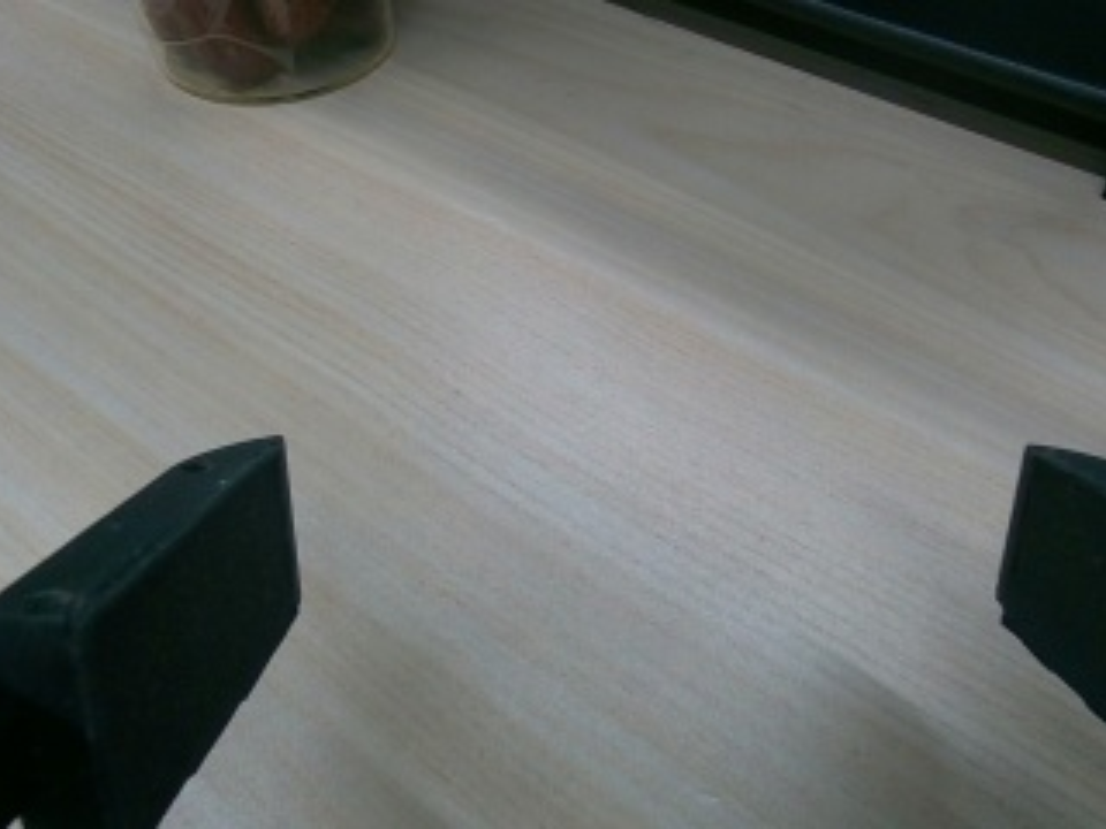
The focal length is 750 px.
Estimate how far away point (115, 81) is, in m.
0.197
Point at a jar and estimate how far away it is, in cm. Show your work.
Position in the image: (247, 50)
Endpoints: (160, 51), (388, 51)
Span in pixels = 388 - 160 = 228 px
Physical span ≈ 5.6 cm
Distance = focal length * physical span / span in pixels = 750 * 5.6 / 228 = 18.4 cm
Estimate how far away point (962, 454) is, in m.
0.134
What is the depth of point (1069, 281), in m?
0.161
